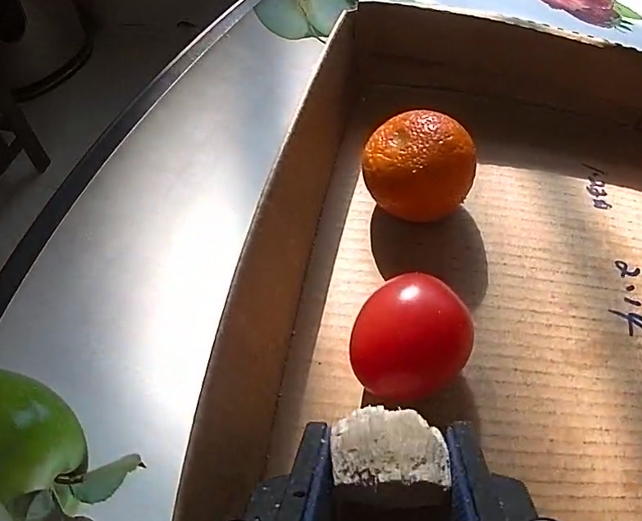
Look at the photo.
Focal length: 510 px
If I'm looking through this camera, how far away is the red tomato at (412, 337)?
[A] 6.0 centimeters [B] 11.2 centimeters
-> B
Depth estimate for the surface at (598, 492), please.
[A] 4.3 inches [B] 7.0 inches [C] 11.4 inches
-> A
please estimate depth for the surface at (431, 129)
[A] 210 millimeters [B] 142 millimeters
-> B
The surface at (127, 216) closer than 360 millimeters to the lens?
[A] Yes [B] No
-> A
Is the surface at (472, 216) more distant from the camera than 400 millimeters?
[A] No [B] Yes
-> A
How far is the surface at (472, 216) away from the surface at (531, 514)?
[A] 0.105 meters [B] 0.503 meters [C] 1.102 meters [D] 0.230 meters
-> A
